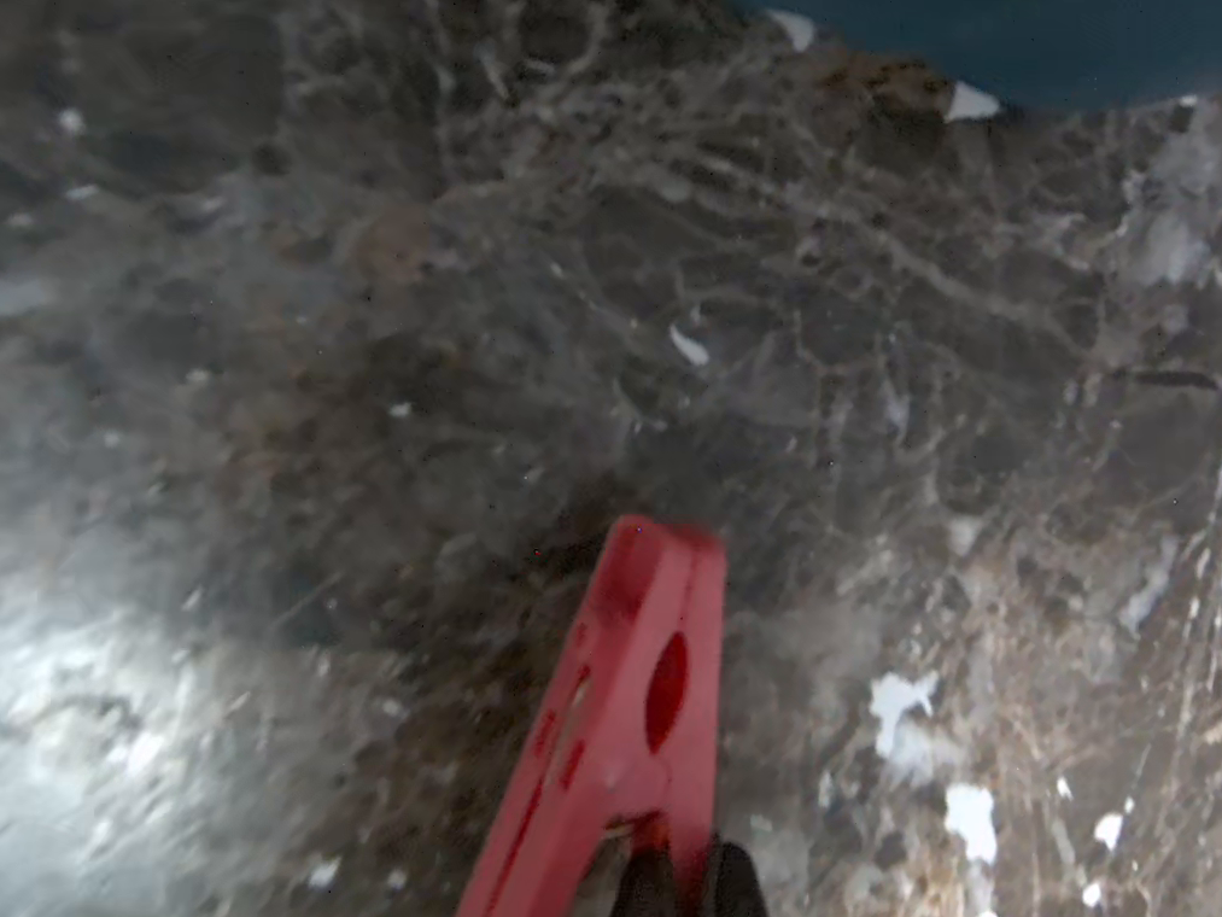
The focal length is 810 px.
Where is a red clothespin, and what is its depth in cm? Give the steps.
Location: (615, 763)
Edge pixels: (508, 786), (703, 864)
Size in pixels = √((703 - 508)² + (864 - 786)²) = 210 px
True size ≈ 2.2 cm
Depth = focal length × true size / size in pixels = 810 × 2.2 / 210 = 8.5 cm
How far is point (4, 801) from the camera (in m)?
0.085
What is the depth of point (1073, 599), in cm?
12.7
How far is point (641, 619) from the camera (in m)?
0.082
